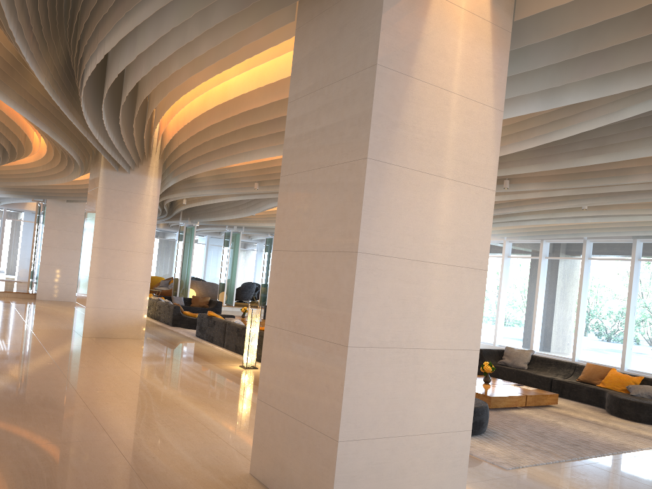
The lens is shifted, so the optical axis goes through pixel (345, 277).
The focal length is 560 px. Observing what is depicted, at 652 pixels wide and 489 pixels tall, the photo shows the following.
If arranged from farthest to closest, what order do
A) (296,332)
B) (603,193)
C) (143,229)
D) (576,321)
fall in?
1. (576,321)
2. (143,229)
3. (603,193)
4. (296,332)

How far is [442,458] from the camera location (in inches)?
167

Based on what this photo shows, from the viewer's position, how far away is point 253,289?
2805 cm

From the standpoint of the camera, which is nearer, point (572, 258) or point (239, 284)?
point (572, 258)

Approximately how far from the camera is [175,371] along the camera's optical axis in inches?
352

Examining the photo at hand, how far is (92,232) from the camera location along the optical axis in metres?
11.8

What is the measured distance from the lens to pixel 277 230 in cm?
470

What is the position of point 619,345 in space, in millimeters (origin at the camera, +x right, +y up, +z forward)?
(7011, -1746, 14433)

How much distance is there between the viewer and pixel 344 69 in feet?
13.3

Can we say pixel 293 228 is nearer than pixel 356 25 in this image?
No

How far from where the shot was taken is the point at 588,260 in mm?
15314

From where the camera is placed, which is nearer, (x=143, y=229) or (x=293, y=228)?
(x=293, y=228)

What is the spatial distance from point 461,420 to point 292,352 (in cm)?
139

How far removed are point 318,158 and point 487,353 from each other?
8539 millimetres

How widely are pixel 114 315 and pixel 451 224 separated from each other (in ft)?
32.0

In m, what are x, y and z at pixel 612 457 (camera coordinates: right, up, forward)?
(3.04, -2.06, 6.43)

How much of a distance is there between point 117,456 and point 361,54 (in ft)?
12.5

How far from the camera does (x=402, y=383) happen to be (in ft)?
13.0

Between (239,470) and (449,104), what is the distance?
134 inches

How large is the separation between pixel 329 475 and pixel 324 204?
1.88 m

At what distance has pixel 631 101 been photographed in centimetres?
527

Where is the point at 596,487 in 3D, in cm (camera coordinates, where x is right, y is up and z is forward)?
(236, -197, 530)

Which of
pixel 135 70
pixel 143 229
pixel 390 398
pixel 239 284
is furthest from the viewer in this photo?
pixel 239 284
